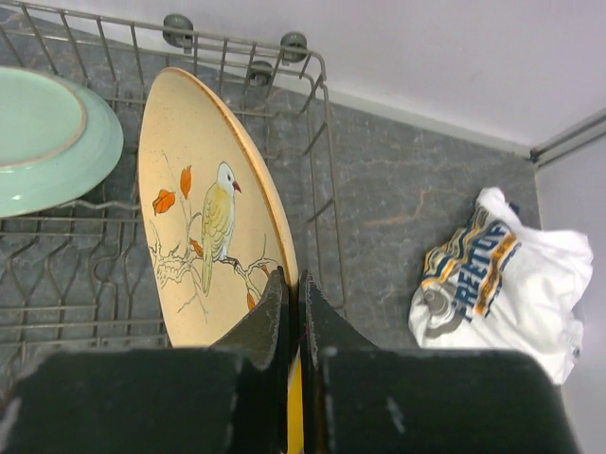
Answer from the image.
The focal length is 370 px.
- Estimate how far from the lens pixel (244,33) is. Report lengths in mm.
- Close to 449 mm.
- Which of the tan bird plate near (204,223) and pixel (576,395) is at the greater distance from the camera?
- It would be pixel (576,395).
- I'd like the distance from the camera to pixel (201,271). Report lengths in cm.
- Looks like 24 cm.
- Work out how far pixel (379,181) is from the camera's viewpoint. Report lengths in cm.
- Depth: 49 cm.
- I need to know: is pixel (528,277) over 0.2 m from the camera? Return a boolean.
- True
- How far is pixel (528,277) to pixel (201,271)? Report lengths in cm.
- roughly 33 cm
